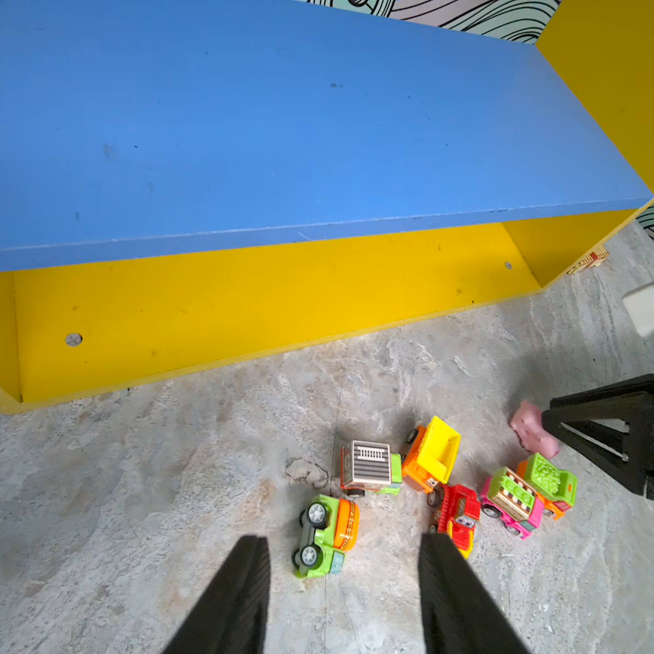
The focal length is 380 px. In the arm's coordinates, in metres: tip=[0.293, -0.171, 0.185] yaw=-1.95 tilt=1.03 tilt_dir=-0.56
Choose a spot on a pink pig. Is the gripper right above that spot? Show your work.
Pink pig: pixel (538, 441)
Spot straight below the gripper: (265, 568)
Error right in the picture ≈ 0.233 m
Error up in the picture ≈ 0.094 m
Picture right, in the arm's axes = (cos(yaw), sin(yaw)) = (cos(-1.95), sin(-1.95)) = (-0.370, -0.929)
Picture up, in the arm's axes = (-sin(yaw), cos(yaw)) = (0.929, -0.370)
Move = error right × picture right + error up × picture up = 0.233 × (-0.370, -0.929) + 0.094 × (0.929, -0.370) = (0.001, -0.251) m
Goal = tip + move = (0.293, -0.171) + (0.001, -0.251) = (0.294, -0.422) m
Length of the move = √(0.001² + (-0.251)²) = 0.251 m
Lined up (within 0.02 m)? 0.251 ≥ 0.02, so no
